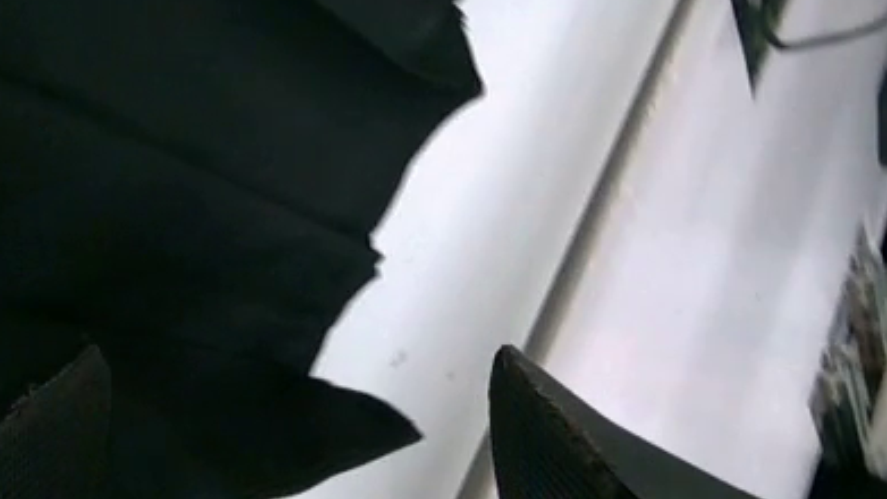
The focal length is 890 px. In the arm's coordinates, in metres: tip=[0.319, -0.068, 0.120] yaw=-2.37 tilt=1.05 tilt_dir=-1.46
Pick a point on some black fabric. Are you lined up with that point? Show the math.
Black fabric: at (44, 21)
Spot straight below the gripper: (72, 309)
Offset right in the picture ≈ -0.014 m
Offset up in the picture ≈ 0.060 m
Picture right, in the arm's axes = (cos(yaw), sin(yaw)) = (cos(-2.37), sin(-2.37)) = (-0.717, -0.697)
Picture up, in the arm's axes = (-sin(yaw), cos(yaw)) = (0.697, -0.717)
Move = offset right * picture right + offset up * picture up = -0.014 * (-0.717, -0.697) + 0.060 * (0.697, -0.717) = (0.052, -0.033) m
Goal = tip + move = (0.319, -0.068) + (0.052, -0.033) = (0.371, -0.101) m
Distance to move = sqrt(0.052^2 + (-0.033)^2) = 0.062 m
Lined up (within 0.02 m)? 0.062 >= 0.02, so no
